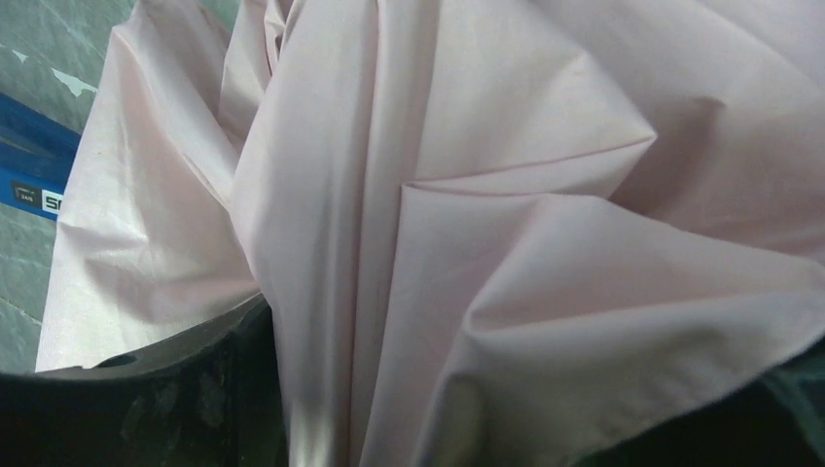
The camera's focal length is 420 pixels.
the fabric at (499,182) offset left or right (millimeters; use signs: + is left): -28
